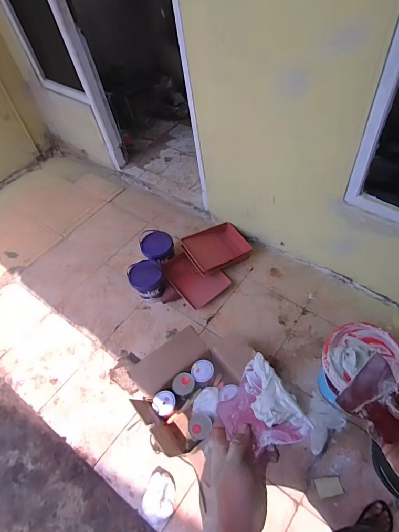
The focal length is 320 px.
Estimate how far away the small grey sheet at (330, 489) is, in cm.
133.7
